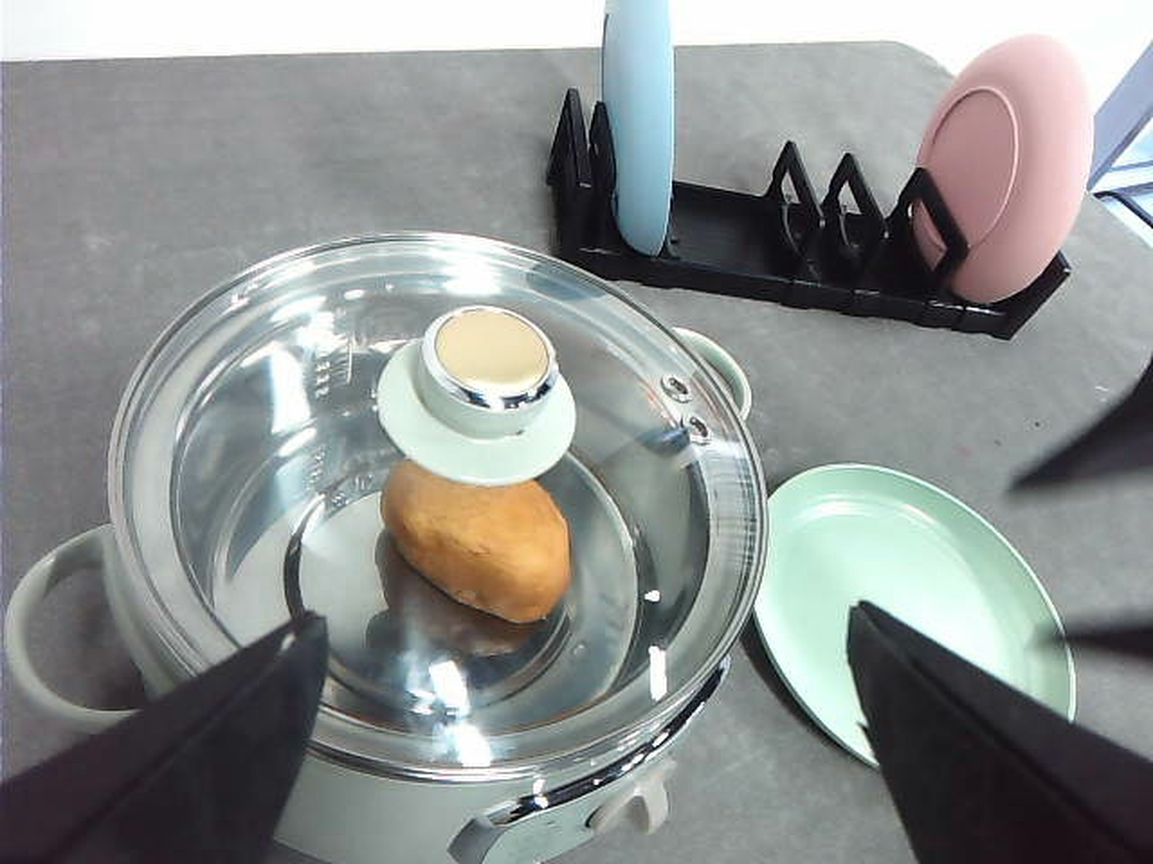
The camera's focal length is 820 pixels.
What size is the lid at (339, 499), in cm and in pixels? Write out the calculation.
Physical size ≈ 23.7 cm
Edge pixels: (111, 486), (762, 525)
Size in pixels = √((762 - 111)² + (525 - 486)²) = 652 px
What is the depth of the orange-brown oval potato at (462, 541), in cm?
36.2
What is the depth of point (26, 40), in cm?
59.4
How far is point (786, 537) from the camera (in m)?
0.512
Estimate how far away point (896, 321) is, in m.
0.691
